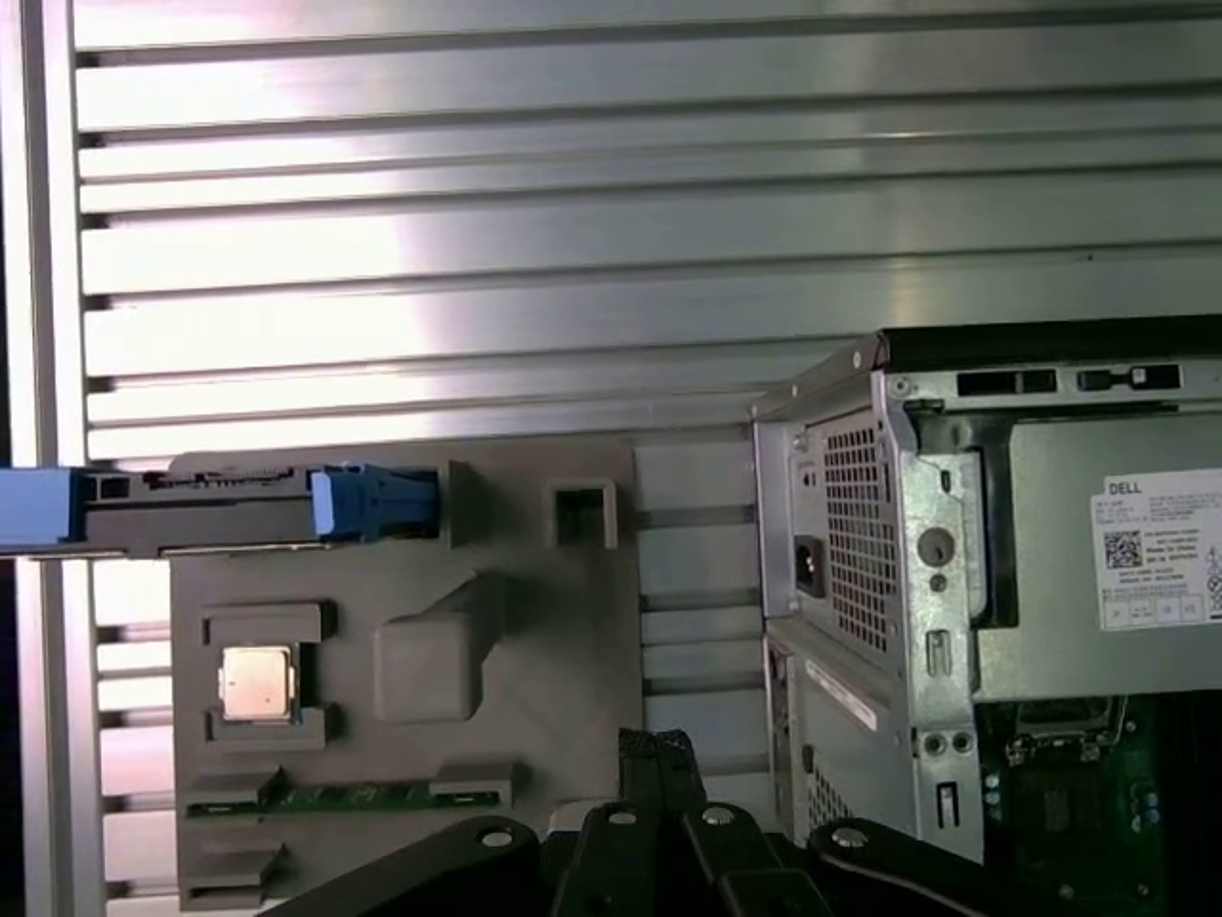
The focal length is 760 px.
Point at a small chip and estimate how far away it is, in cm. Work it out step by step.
Location: (256, 673)
Endpoints: (257, 646), (257, 721)
Size in the image = 721 - 646 = 75 px
Real size ≈ 3.3 cm
Depth = focal length * real size / size in the image = 760 * 3.3 / 75 = 33.4 cm
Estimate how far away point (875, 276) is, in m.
0.37
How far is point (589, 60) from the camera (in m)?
0.37
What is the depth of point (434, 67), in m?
0.37
